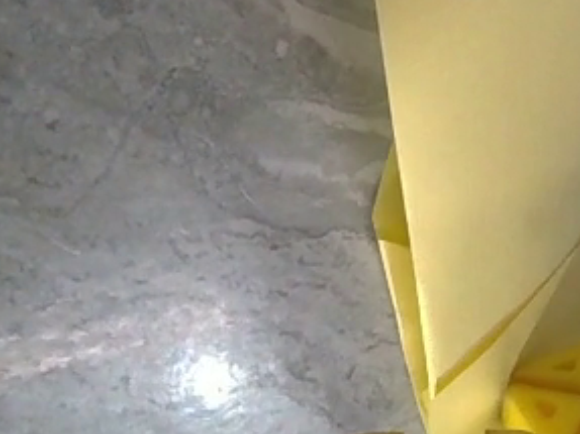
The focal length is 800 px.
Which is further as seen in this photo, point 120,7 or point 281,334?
point 281,334

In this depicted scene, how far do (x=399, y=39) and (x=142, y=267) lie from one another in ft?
0.178

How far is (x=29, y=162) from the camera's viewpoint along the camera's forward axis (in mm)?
114

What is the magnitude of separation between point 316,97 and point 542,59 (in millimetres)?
49

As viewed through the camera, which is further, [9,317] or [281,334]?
[281,334]

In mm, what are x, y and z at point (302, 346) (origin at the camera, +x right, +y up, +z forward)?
(3, -24, 152)

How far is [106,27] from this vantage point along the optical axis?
0.114m

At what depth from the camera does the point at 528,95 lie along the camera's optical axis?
0.153m

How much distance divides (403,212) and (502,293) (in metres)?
0.034

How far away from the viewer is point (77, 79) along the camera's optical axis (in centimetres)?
11.4

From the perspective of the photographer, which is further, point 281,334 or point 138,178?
point 281,334

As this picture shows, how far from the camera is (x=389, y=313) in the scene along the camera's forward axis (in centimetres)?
16.3

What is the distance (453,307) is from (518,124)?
4.0 centimetres

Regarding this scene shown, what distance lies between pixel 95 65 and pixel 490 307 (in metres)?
0.098

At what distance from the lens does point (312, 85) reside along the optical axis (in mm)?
136

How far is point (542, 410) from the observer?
0.581 ft

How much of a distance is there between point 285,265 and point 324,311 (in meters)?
0.014

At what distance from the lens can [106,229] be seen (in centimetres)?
12.3

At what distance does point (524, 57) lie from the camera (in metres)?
0.148

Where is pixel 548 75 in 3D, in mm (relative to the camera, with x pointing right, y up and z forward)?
(53, 29, 155)

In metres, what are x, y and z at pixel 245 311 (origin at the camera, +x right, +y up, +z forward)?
(-0.007, -0.016, 0.143)
